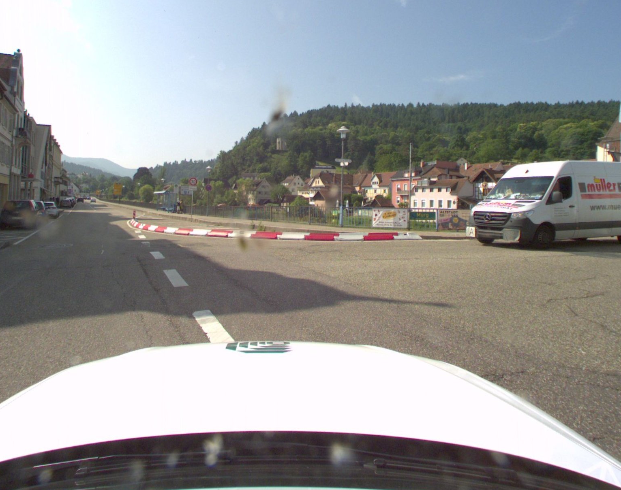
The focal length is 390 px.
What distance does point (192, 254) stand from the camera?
974cm

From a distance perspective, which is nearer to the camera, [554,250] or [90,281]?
[90,281]

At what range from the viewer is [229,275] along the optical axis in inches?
286

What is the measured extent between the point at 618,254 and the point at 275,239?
364 inches

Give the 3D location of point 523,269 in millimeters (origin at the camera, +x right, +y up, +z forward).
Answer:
(4010, -405, 8450)

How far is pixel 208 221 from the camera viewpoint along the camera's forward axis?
25.1 m

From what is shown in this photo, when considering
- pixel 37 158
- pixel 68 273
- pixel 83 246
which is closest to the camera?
pixel 68 273

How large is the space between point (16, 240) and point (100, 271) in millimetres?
8256

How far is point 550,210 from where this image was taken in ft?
39.4

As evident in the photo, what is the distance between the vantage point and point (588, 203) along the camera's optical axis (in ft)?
41.9

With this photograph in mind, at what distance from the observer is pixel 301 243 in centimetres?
1263

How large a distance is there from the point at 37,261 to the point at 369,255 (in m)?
7.76

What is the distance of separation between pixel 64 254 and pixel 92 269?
2.78 m

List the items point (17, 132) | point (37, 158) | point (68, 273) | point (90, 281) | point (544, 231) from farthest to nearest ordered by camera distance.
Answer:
1. point (37, 158)
2. point (17, 132)
3. point (544, 231)
4. point (68, 273)
5. point (90, 281)

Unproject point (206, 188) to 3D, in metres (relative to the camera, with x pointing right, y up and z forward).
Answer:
(-9.33, 4.93, 33.35)

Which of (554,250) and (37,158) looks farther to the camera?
(37,158)

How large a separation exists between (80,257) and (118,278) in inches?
118

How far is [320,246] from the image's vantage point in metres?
12.0

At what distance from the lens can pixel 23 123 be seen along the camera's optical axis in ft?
130

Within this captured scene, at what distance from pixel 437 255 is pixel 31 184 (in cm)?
5631

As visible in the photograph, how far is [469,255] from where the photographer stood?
1021cm

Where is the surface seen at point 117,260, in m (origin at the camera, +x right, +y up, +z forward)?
(-4.39, -0.38, 8.43)

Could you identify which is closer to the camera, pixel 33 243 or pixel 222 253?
pixel 222 253
